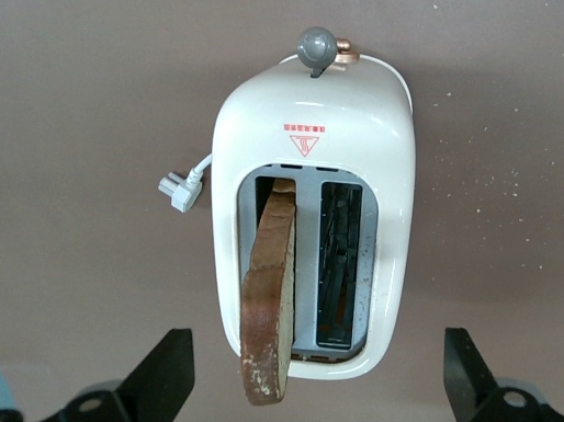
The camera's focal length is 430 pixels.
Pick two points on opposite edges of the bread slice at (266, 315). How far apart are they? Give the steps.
True span ~ 11.8 cm
Edges: (265, 405), (269, 196)
Span in pixels = sqrt((269 - 265)**2 + (405 - 196)**2) = 209 px
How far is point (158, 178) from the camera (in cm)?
44.4
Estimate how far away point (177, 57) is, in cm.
39.8
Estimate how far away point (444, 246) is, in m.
0.445
